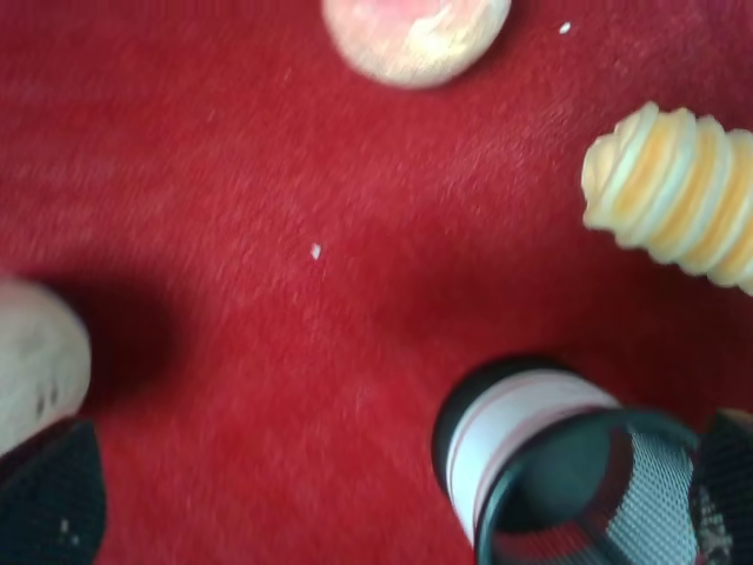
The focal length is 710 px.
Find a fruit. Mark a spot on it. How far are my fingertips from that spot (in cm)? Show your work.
Where the fingertips would meet: pixel (402, 460), depth ≈ 12.4 cm
Fruit: pixel (418, 35), depth ≈ 24.7 cm
Ahead = object depth - fingertip depth = 24.7 - 12.4 = 12.3 cm
Right of the fingertips ≈ 0.9 cm
Down from the fingertips ≈ -11.7 cm
Total distance = sqrt(ahead^2 + right^2 + down^2) = sqrt(12.3^2 + 0.9^2 + (-11.7)^2) = 17.0 cm
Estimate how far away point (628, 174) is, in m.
0.284
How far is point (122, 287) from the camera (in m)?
0.298
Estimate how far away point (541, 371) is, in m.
0.303
